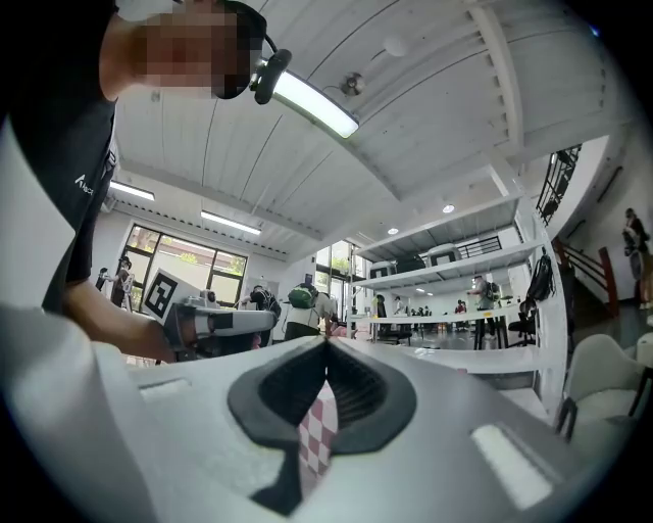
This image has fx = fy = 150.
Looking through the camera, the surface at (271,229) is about 364.0cm away.
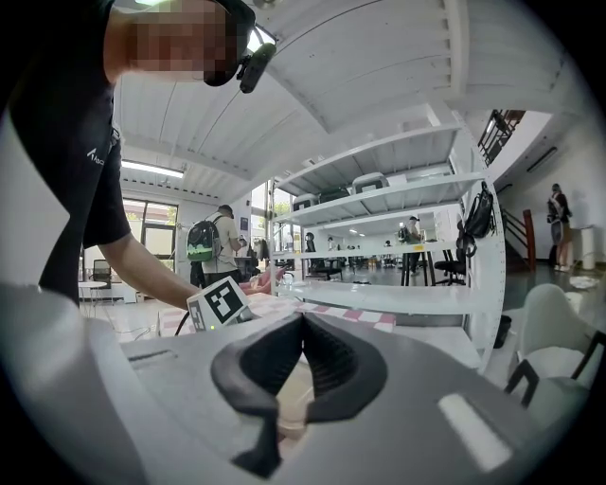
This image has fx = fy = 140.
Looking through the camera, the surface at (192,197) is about 345.2cm away.
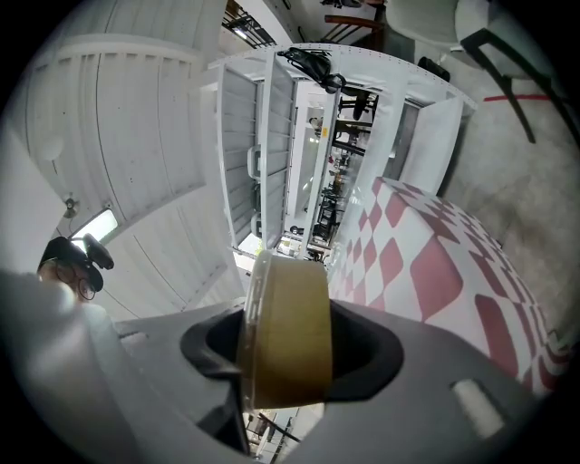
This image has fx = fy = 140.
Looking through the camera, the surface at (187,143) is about 151.4cm away.
